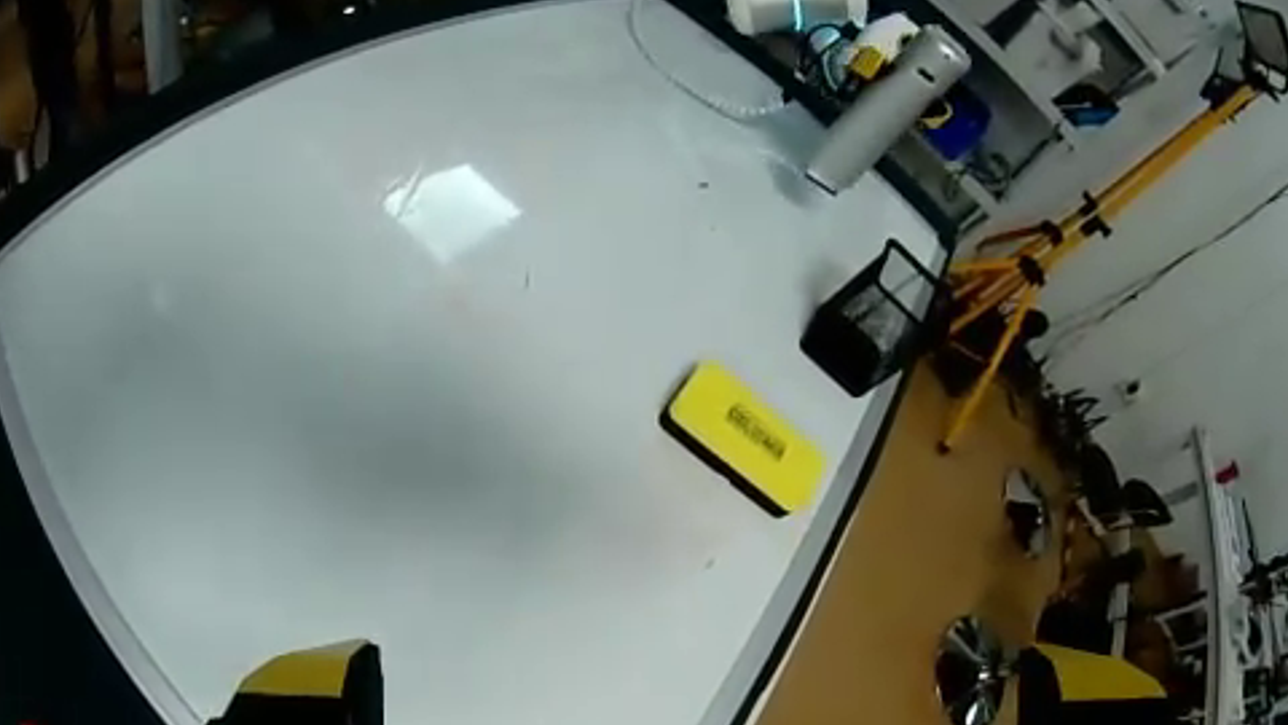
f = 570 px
Please tell me how long the eraser is. I need it in cm. Answer: 11.6 centimetres.
Depth estimate for the eraser, please. I need it in cm. Answer: 35.9 centimetres.
